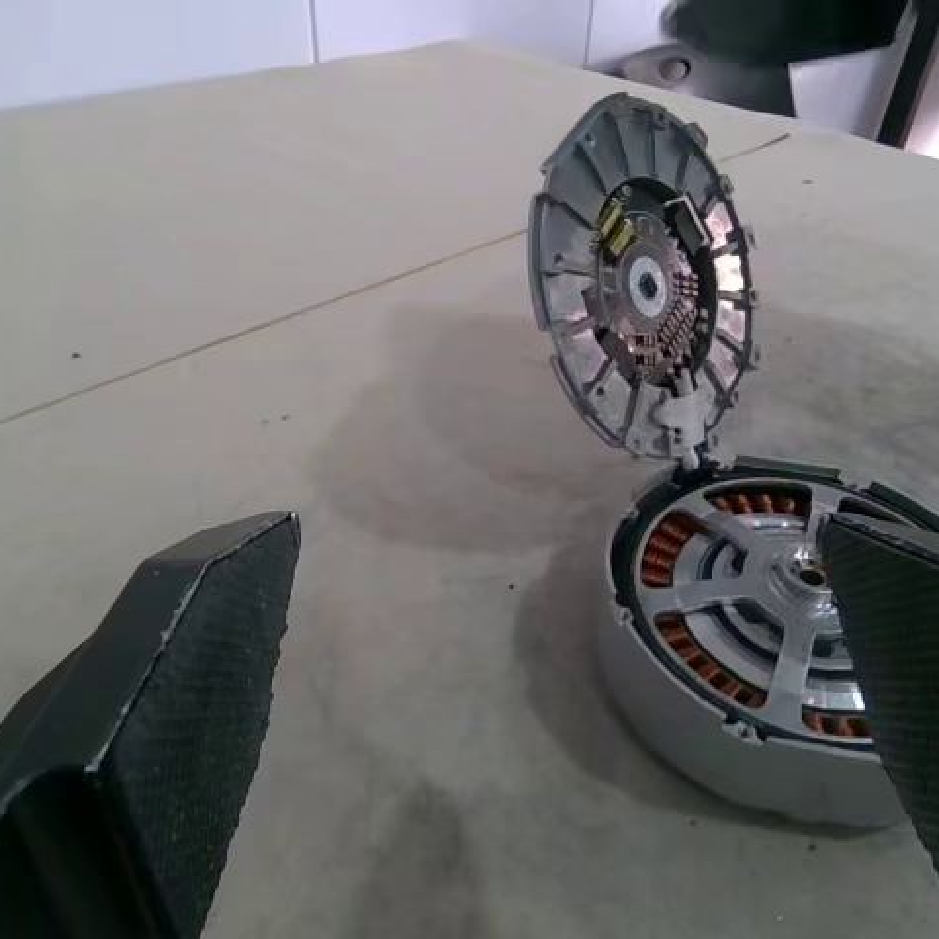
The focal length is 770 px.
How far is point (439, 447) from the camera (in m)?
0.253
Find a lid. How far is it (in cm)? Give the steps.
Pixel: (638, 243)
Edges: (642, 100), (642, 454)
Span in the image = 454 - 100 = 354 px
True span ≈ 8.9 cm
Distance = focal length * true span / span in the image = 770 * 8.9 / 354 = 19.4 cm
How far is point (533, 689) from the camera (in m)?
0.184
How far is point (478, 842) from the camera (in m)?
0.155
